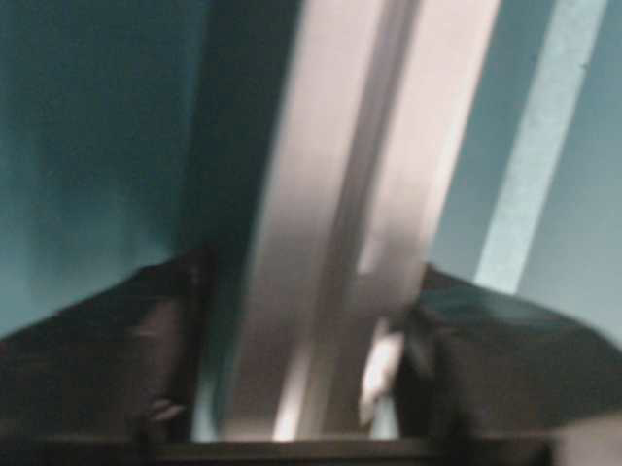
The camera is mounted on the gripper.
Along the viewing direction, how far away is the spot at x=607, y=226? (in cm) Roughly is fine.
15cm.
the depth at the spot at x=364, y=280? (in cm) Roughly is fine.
11cm.
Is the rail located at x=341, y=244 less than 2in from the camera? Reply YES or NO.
NO.
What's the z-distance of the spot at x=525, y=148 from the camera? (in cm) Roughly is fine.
14cm.
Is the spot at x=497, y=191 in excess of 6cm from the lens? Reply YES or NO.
YES.
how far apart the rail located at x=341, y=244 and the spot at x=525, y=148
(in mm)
60mm.
